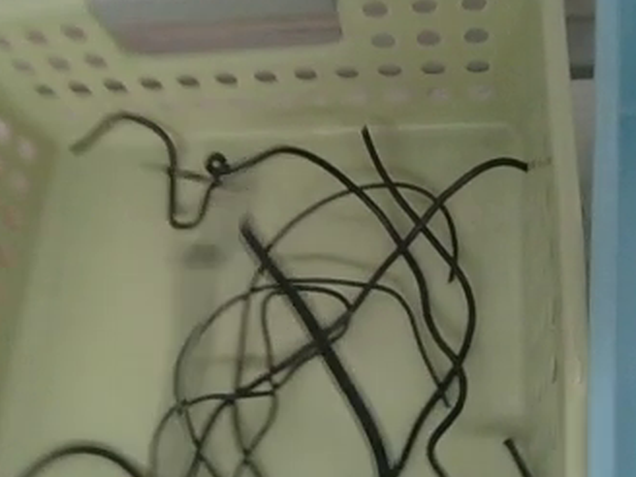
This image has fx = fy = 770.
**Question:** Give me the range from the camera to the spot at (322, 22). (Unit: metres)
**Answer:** roughly 0.231 metres

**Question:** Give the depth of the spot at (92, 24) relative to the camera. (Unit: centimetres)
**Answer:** roughly 24.5 centimetres

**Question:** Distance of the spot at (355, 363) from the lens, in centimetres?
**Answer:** roughly 26.0 centimetres

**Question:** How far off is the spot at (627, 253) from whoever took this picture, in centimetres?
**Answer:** roughly 25.1 centimetres

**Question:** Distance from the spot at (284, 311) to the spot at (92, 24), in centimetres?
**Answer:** roughly 11.6 centimetres

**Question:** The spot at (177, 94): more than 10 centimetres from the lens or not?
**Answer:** yes

